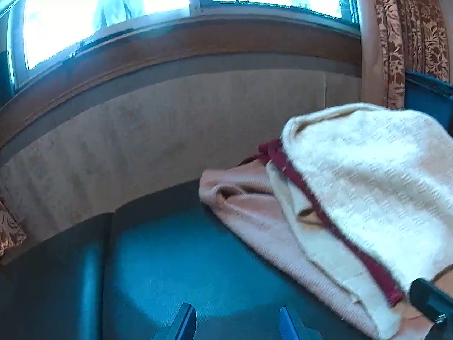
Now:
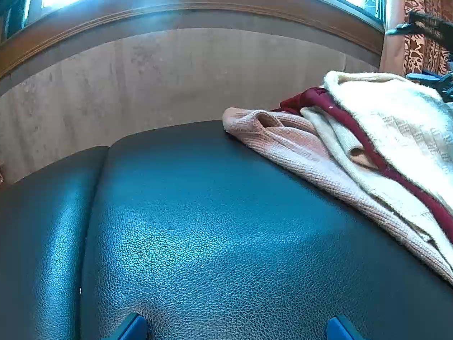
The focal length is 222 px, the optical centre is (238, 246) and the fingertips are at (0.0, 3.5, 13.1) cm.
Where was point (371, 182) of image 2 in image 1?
[314, 246]
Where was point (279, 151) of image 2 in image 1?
[237, 223]
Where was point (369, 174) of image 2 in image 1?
[316, 235]
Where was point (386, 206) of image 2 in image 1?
[322, 271]
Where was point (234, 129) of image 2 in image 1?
[204, 201]
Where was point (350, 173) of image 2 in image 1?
[296, 238]
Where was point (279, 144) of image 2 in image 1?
[238, 216]
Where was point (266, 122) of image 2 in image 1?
[228, 192]
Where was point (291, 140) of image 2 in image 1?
[248, 210]
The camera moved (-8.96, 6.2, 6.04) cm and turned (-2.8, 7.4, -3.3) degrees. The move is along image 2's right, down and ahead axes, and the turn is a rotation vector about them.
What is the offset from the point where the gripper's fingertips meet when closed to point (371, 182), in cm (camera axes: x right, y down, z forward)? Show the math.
Same point in image 1: (314, 246)
Lens distortion: too large to triangulate
Estimated depth ≈ 20.5 cm
Right of the camera ≈ 14.7 cm
Down from the camera ≈ -7.0 cm
Offset = (right, down, depth) − fingertips = (14.7, -7.0, 20.5) − (0.0, 3.5, 13.1) = (14.7, -10.5, 7.4) cm
Between the fingers? no
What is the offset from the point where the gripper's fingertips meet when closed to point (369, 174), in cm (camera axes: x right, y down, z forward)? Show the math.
Same point in image 1: (316, 235)
Lens distortion: too large to triangulate
Estimated depth ≈ 21.2 cm
Right of the camera ≈ 15.1 cm
Down from the camera ≈ -8.2 cm
Offset = (right, down, depth) − fingertips = (15.1, -8.2, 21.2) − (0.0, 3.5, 13.1) = (15.1, -11.7, 8.1) cm
Between the fingers? no
